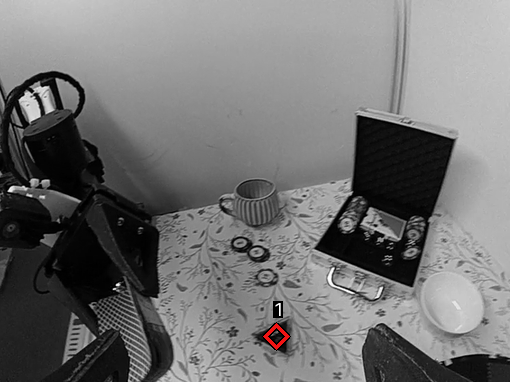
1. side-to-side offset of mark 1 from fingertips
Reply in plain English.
It comes to 5 cm to the right.
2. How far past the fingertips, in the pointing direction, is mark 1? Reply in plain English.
About 22 cm, forward only.
